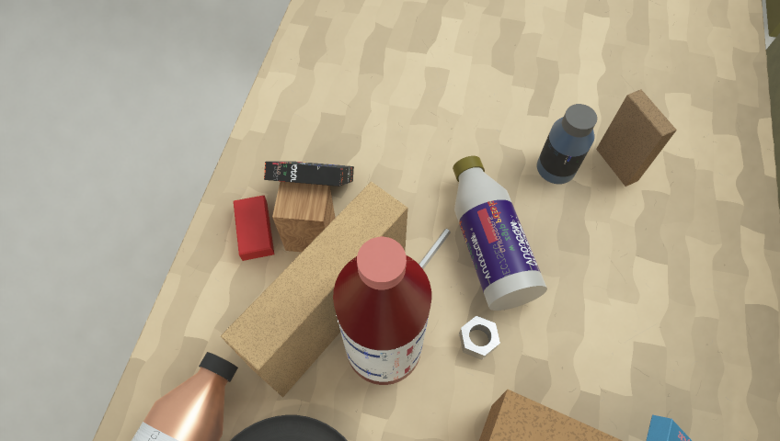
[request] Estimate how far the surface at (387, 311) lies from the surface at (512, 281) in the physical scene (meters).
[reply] 0.171 m
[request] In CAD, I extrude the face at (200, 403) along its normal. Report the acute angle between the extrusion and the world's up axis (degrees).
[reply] 37°
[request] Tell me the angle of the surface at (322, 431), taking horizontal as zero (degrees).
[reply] 34°
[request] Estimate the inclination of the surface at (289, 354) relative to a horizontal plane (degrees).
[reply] 90°
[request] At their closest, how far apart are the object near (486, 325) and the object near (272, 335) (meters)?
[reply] 0.086 m
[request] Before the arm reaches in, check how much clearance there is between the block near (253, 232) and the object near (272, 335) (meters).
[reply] 0.063 m
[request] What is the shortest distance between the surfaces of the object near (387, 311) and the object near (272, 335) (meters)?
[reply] 0.005 m
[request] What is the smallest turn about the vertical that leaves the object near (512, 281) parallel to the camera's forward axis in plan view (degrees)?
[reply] 15°
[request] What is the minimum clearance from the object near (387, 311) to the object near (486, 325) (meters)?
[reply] 0.037 m
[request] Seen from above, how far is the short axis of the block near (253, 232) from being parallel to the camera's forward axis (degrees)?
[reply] 78°
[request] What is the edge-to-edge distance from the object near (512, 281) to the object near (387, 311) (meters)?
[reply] 0.066 m
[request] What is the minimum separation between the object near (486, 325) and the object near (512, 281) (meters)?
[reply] 0.011 m
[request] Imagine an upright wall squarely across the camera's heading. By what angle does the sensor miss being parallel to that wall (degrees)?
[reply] 63°
